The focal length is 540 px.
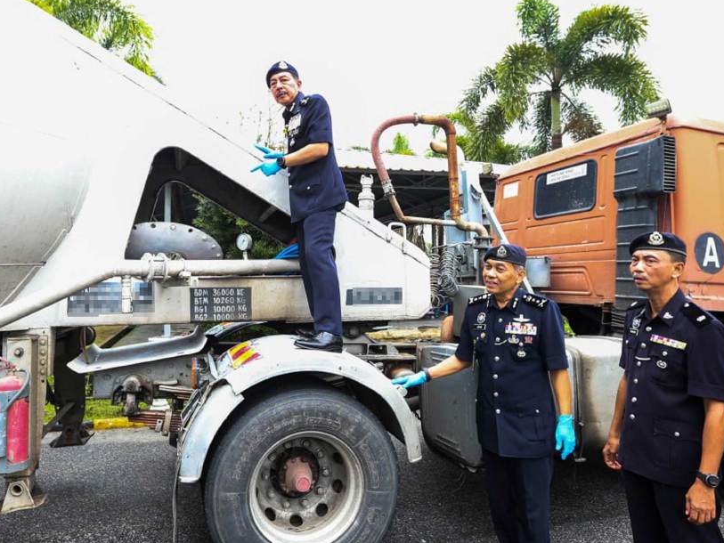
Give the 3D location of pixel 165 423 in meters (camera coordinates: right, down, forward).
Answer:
(-1.07, 0.83, 2.82)

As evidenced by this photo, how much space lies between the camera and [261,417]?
8.19 feet

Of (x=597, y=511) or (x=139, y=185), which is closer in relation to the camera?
(x=139, y=185)

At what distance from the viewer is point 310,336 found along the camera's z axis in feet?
9.33

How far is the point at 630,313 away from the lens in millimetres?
2602

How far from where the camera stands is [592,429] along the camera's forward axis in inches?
130

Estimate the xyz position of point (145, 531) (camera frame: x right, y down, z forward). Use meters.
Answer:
(-1.27, 1.53, 3.02)

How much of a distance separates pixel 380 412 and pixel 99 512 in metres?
1.97

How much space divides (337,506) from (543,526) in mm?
950

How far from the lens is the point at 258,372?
2.49 metres

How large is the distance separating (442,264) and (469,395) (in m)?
1.25

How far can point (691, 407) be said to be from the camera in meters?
2.24

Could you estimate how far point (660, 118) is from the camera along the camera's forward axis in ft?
12.3

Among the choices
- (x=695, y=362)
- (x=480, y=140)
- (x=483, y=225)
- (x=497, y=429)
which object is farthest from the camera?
(x=480, y=140)

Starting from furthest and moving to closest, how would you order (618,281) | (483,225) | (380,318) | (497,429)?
1. (483,225)
2. (618,281)
3. (380,318)
4. (497,429)

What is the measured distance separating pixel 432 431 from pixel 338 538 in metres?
0.87

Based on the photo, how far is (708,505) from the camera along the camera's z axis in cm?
212

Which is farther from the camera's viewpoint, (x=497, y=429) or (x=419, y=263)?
(x=419, y=263)

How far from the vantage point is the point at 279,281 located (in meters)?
2.94

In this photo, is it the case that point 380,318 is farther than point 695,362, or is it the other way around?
point 380,318

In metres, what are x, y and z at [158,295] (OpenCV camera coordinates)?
(-1.04, 0.12, 2.63)

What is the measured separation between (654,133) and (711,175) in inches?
17.4

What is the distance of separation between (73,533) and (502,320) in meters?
2.69
